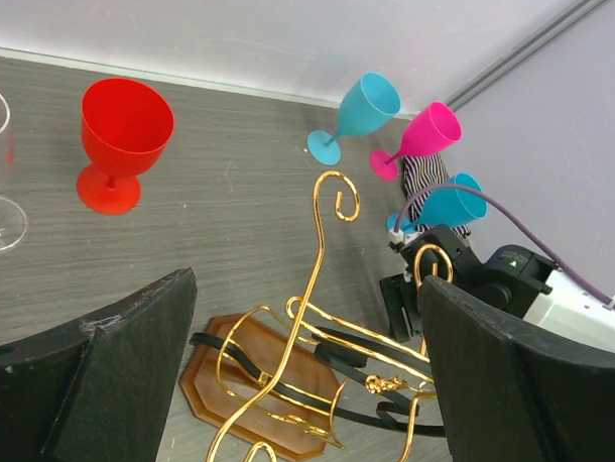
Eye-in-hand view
From where the camera sits, does the spot at pixel (557,102) lie nearer than the spot at pixel (537,289)? (Y/N)
Answer: N
From where the camera sits, does the spot at pixel (544,238) lie nearer than the spot at pixel (170,321)? (Y/N)
Answer: N
From where the camera sits, does the spot at pixel (221,183) lie nearer than the spot at pixel (106,444)? (Y/N)
Answer: N
What is the depth value of the spot at pixel (315,8)? Reply in plain English.
Answer: The camera is separated from the spot at pixel (315,8) by 23.3 inches.
